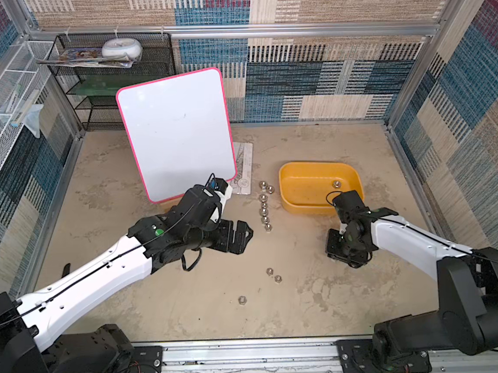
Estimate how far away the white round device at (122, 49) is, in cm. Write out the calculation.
Edges: (101, 49), (142, 49)
Real span ≈ 11.3 cm
Span in pixels = 142 − 101 = 41 px
Focal length ≈ 330 px
Depth = focal length × real span ÷ span in pixels = 330 × 11.3 ÷ 41 = 91.0 cm
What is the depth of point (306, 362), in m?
0.76
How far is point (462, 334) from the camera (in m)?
0.45
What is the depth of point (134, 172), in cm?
90.0
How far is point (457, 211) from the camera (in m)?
0.94
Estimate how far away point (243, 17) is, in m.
0.94
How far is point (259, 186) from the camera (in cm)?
105.6
